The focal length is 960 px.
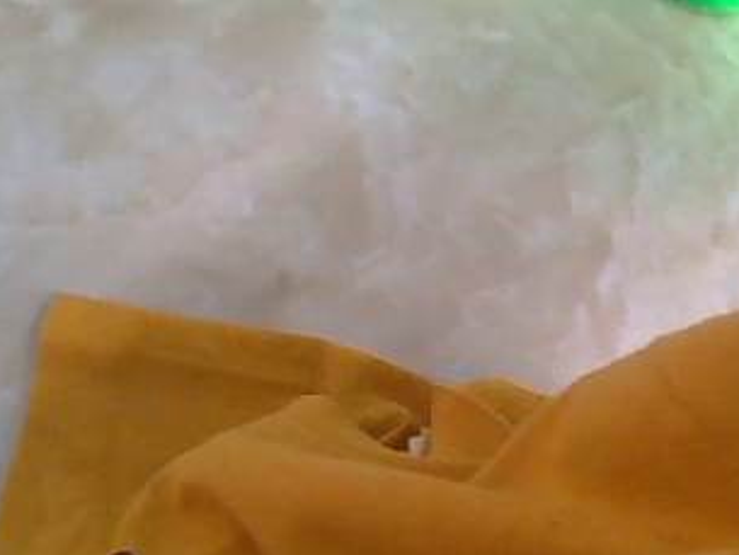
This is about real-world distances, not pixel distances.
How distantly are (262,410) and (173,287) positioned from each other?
54 mm

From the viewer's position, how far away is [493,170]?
0.362m

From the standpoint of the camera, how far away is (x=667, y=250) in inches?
13.88

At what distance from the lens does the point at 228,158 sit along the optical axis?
35.1 centimetres

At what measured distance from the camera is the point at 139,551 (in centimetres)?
22.0

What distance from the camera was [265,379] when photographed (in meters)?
0.303

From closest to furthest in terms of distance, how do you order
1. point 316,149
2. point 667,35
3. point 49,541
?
point 49,541 → point 316,149 → point 667,35

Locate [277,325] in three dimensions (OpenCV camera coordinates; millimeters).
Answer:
(-30, 16, 319)

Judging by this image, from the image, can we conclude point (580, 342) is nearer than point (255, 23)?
Yes

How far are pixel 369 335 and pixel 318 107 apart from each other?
0.096 m

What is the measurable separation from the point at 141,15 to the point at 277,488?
22.8 centimetres

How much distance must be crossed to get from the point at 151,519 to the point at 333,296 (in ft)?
0.395

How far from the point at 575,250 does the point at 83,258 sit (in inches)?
6.66

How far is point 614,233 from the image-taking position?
1.160 feet

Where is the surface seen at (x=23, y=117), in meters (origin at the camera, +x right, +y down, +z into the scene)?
(-0.118, -0.054, 0.350)

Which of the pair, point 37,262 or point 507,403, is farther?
point 37,262

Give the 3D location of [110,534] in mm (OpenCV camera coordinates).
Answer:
(-73, 72, 271)

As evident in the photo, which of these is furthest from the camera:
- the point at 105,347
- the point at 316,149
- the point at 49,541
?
the point at 316,149

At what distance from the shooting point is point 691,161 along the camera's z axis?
376mm

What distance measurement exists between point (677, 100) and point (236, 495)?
0.265 m

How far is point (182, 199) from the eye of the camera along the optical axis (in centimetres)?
34.0

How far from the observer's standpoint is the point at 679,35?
411mm

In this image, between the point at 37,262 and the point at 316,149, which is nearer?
the point at 37,262
